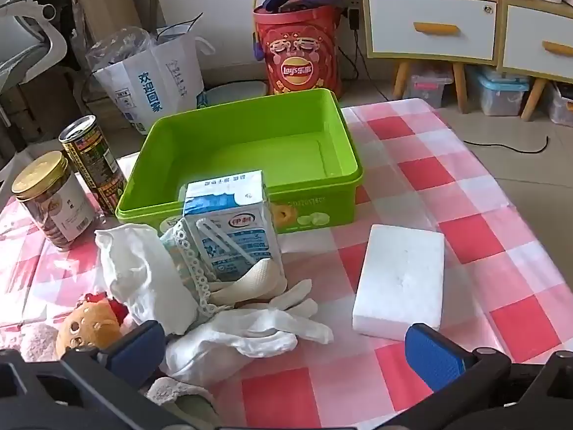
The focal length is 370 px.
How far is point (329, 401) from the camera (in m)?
0.26
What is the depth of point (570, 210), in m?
0.72
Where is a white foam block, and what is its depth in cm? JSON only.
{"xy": [401, 284], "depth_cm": 28.3}
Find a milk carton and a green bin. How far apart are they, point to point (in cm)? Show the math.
Milk carton: at (226, 206), depth ≈ 26.7 cm
Green bin: at (294, 137), depth ≈ 50.2 cm
Offset in the image plane ≈ 13.2 cm
Depth offset = 50.2 - 26.7 = 23.5 cm
Straight-line distance = √(offset in the image plane² + depth offset²) = √(13.2² + 23.5²) = 27.0 cm
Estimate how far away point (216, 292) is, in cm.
29.0
